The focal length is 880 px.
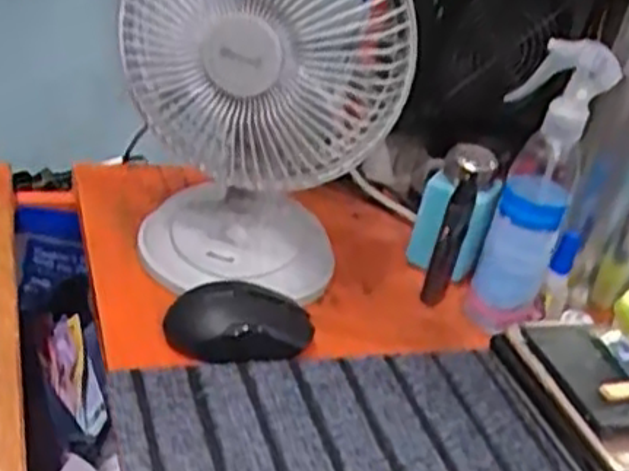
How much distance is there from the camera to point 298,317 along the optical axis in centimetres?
61.8

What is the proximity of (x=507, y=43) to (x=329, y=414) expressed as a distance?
370 millimetres

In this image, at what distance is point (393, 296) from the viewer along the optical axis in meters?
0.699

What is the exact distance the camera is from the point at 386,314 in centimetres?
67.9

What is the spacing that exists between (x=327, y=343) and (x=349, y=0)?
0.771ft

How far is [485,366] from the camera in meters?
0.636

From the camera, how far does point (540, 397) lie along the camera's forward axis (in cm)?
60.4

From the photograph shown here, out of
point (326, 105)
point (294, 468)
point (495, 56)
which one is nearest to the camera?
point (294, 468)

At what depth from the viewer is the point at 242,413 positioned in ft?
1.824

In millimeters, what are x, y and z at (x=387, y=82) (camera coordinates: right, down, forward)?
(48, -101, 584)

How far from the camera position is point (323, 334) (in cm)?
63.0

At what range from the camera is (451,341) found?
0.680 m

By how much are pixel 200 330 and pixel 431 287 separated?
0.694 ft

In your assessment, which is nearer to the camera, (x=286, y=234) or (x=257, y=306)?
(x=257, y=306)

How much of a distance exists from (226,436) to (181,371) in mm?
64

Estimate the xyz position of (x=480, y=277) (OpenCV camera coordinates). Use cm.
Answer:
(13.0, 3.3, 69.3)

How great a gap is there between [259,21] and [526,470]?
336 millimetres

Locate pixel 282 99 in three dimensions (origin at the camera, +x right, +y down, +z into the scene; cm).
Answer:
(-2.1, -8.8, 57.4)

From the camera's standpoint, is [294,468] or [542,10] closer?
[294,468]

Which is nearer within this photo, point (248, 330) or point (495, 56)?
point (248, 330)

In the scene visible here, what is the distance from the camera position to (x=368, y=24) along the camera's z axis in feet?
1.858

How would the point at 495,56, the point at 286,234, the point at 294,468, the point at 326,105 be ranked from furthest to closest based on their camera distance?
the point at 495,56 > the point at 286,234 > the point at 326,105 > the point at 294,468

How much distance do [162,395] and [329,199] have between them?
1.075 feet
